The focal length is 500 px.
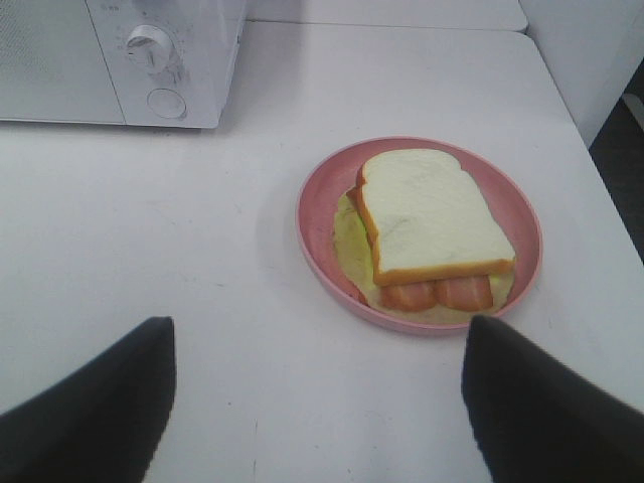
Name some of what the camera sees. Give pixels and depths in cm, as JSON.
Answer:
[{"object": "sandwich", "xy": [428, 224], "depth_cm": 39.5}, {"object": "round pink plate", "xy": [320, 192], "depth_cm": 45.9}]

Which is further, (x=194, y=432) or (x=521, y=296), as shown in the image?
(x=521, y=296)

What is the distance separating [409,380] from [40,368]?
265mm

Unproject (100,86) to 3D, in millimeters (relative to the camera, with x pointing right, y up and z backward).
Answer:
(-207, 127, -475)

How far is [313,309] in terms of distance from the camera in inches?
15.79

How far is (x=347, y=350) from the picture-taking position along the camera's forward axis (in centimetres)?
37.9

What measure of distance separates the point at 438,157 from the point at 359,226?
102 millimetres

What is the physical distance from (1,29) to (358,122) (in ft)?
1.121

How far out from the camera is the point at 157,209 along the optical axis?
463mm

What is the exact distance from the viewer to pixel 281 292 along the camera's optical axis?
0.410 meters

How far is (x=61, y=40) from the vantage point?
44.0 centimetres

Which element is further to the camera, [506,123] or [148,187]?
[506,123]

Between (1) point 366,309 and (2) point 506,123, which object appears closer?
(1) point 366,309

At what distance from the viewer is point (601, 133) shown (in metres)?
0.584

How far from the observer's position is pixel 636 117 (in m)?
1.740

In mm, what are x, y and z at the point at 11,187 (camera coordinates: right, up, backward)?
(-290, 32, -475)

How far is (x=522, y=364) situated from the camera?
93 mm

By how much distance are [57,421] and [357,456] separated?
29.4 centimetres
